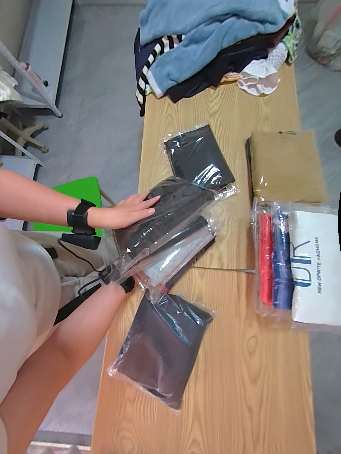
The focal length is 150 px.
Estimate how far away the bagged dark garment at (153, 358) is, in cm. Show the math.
Edges: (187, 300), (143, 390)
Real span ≈ 27.2 cm
Apparent span = √((187 - 143)² + (390 - 300)²) = 100 px
Depth = focal length × real span / apparent span = 150 × 27.2 / 100 = 40.8 cm
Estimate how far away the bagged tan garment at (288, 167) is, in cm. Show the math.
Edges: (251, 168), (321, 168)
Real span ≈ 22.8 cm
Apparent span = 321 - 251 = 70 px
Depth = focal length × real span / apparent span = 150 × 22.8 / 70 = 48.9 cm
